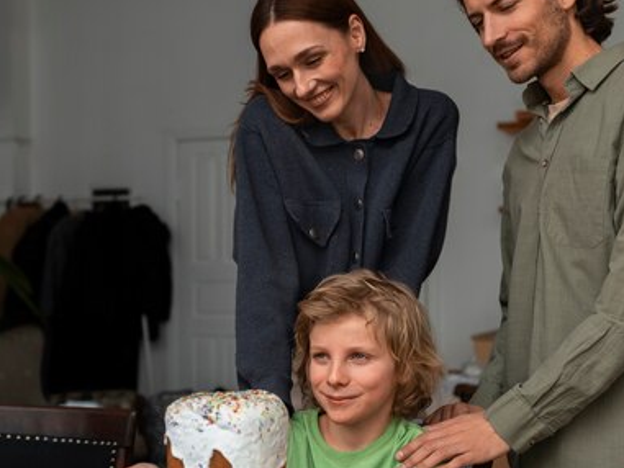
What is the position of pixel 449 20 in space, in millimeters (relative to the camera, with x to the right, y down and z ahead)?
(776, -1204, 6569)

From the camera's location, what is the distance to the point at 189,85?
7334 mm

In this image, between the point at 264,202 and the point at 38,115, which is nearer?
the point at 264,202

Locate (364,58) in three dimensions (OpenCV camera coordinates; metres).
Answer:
(0.09, -0.31, 2.08)

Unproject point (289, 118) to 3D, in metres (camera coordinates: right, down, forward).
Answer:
(-0.04, -0.20, 2.02)

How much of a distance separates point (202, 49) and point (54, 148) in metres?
1.27

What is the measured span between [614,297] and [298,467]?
1.81ft

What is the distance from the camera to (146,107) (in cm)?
748

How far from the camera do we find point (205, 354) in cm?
728

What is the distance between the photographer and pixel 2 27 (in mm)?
7897

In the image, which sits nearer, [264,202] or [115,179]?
[264,202]

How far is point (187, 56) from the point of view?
7.35 m

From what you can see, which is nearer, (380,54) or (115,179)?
(380,54)

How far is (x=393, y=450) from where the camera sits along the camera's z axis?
178cm

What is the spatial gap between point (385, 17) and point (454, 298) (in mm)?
1675

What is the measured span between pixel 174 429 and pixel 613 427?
25.9 inches

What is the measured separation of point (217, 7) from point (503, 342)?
5618 mm

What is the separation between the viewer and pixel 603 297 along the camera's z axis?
1645 millimetres

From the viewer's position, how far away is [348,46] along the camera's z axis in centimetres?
193

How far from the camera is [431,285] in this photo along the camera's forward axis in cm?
652

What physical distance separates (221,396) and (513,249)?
0.70 meters
